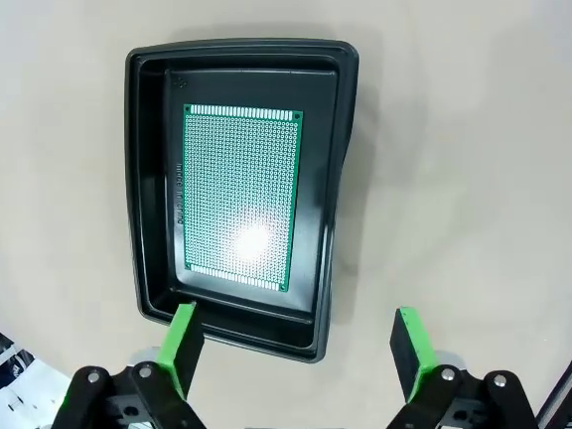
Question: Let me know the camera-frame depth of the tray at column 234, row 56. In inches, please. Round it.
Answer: Depth: 7 inches.

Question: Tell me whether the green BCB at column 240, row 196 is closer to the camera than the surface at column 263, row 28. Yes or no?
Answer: No.

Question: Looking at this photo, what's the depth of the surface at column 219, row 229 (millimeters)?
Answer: I'd estimate 242 millimeters.

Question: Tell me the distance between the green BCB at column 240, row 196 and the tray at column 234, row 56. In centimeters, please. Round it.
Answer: The distance is about 9 centimeters.

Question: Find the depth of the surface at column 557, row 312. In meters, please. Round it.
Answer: Approximately 0.19 meters.

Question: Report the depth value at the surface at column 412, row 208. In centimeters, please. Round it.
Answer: About 20 centimeters from the camera.

